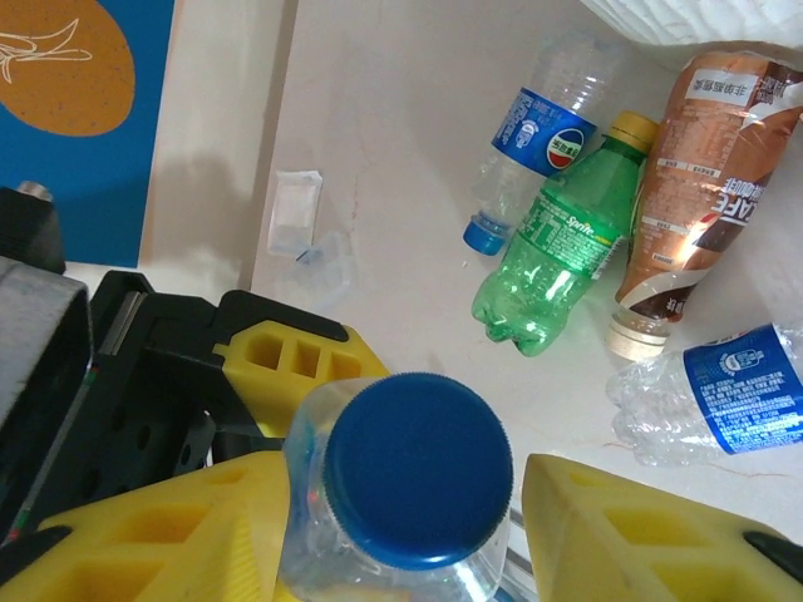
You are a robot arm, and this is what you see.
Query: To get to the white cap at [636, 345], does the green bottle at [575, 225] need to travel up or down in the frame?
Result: down
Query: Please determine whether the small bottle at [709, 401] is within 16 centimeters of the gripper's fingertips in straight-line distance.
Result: no
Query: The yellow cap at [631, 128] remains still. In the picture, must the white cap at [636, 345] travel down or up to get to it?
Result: up
